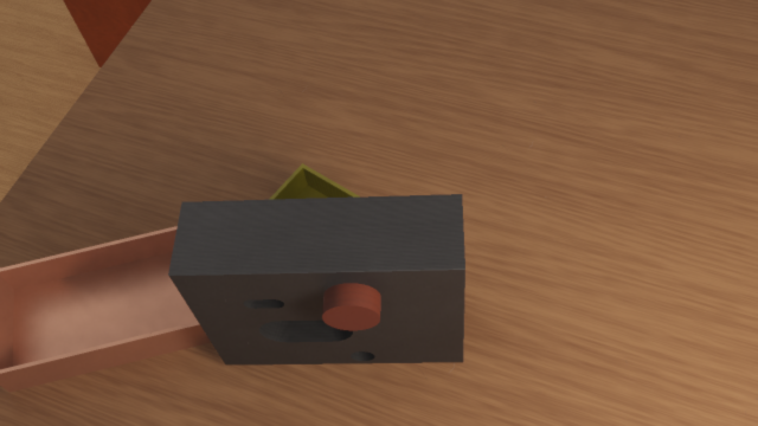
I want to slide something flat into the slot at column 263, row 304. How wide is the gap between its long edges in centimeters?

1.3 cm

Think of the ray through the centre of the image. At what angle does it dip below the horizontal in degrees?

57 degrees

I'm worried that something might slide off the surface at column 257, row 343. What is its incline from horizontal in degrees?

90 degrees

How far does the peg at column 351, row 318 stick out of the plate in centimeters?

1.6 cm

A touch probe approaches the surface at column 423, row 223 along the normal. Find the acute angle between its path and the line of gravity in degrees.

0 degrees

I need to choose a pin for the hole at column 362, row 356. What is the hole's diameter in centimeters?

1.9 cm

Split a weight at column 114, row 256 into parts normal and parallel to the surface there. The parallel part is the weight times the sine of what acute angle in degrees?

90 degrees

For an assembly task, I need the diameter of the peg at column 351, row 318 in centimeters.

3.8 cm

